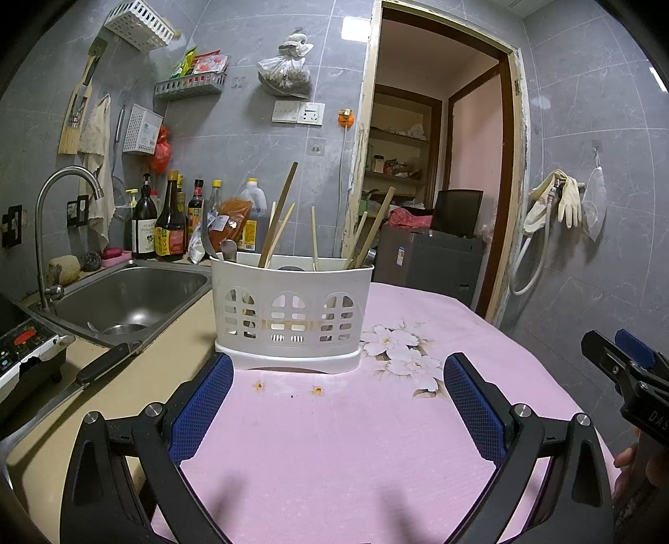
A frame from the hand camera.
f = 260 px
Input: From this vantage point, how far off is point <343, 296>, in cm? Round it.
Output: 28 cm
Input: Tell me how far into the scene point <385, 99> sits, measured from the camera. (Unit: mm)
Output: 1827 mm
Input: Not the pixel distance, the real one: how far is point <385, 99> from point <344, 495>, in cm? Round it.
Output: 249 cm
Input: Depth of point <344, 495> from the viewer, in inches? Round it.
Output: 5 in
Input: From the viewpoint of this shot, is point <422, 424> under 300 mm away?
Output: yes
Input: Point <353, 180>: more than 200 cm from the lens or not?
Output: no
